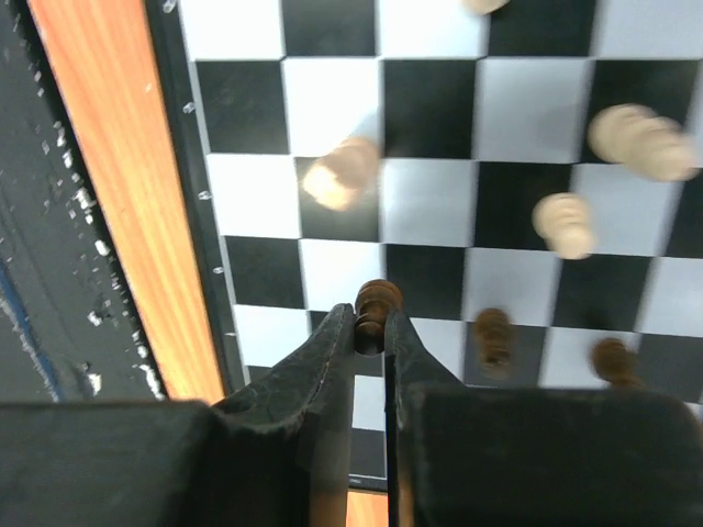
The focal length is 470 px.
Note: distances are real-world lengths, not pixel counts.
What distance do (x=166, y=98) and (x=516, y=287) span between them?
0.466 feet

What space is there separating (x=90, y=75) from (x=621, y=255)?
0.209 metres

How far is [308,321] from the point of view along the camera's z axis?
197 millimetres

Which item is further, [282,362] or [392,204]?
[392,204]

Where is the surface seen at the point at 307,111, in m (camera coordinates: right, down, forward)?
(-0.015, -0.051, 0.159)

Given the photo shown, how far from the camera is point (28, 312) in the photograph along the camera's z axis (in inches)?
10.01

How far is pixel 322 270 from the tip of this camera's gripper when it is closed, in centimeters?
4.2

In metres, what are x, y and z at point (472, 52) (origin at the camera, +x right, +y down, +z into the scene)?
(0.037, -0.064, 0.140)

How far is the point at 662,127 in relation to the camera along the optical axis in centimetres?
11.1

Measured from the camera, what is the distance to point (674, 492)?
0.027m

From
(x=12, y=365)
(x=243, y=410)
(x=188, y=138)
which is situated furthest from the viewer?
(x=12, y=365)

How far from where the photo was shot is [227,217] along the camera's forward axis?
0.184 meters

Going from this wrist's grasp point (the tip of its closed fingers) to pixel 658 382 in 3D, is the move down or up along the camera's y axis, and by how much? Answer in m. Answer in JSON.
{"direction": "down", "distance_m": 0.030}

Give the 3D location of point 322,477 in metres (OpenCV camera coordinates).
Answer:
(-0.005, 0.038, 0.084)

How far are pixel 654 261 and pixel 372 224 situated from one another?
0.099 metres

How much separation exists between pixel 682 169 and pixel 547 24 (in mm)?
60

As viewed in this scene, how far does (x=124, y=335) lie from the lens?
248mm

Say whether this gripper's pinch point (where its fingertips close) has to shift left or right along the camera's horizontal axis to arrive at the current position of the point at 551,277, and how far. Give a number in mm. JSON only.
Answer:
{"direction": "right", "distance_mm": 66}

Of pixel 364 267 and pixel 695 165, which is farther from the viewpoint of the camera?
pixel 364 267

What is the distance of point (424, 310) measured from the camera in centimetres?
18.3

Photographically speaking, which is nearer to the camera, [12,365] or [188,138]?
[188,138]

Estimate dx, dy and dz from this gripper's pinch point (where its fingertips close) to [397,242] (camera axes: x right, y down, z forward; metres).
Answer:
(0.011, -0.025, 0.024)

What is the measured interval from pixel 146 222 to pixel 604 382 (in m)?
0.204

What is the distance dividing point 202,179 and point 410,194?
0.077 m

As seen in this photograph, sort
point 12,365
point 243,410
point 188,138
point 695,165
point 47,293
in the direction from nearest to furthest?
point 243,410
point 695,165
point 188,138
point 47,293
point 12,365

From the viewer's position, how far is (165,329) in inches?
9.44

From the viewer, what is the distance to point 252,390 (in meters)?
0.084
